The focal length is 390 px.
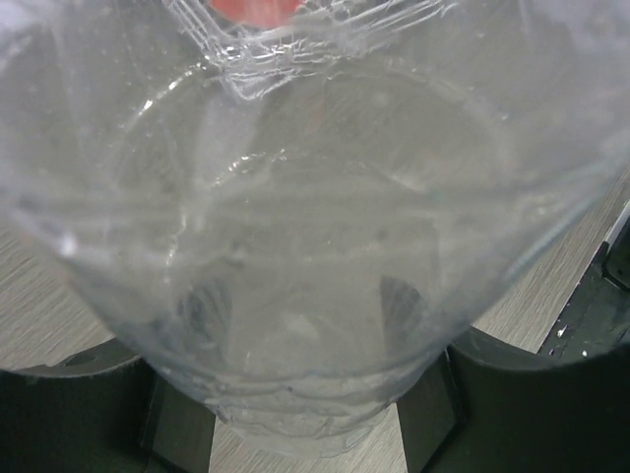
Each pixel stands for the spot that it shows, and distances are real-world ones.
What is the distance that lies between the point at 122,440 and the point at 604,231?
526mm

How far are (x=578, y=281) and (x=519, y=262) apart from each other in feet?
0.21

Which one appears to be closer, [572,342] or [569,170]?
[572,342]

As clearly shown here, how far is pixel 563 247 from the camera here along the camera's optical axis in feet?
1.41

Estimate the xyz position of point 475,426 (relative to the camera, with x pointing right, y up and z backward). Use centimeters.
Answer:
(3.0, -3.5, -7.1)

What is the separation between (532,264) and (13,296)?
0.52 m

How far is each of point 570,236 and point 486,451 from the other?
1.487ft

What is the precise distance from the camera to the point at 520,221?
16.68 inches

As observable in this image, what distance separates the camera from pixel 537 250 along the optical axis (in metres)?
0.43

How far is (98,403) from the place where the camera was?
0.215 feet

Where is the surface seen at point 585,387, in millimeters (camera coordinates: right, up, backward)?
(31, -17, -44)

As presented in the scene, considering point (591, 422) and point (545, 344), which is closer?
point (591, 422)

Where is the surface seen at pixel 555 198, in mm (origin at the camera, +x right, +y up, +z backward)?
(275, 46, -440)

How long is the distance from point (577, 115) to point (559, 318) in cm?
24.1

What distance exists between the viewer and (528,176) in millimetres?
428

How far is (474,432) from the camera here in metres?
0.07

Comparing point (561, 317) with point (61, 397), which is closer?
point (61, 397)

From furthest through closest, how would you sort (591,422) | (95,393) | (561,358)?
1. (561,358)
2. (95,393)
3. (591,422)

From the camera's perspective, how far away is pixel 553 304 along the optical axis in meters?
0.40

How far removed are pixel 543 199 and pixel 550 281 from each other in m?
0.09

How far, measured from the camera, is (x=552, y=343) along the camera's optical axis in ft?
1.25

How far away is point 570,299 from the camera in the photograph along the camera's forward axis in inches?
15.91

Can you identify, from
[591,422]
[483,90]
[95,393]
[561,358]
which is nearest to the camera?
[591,422]
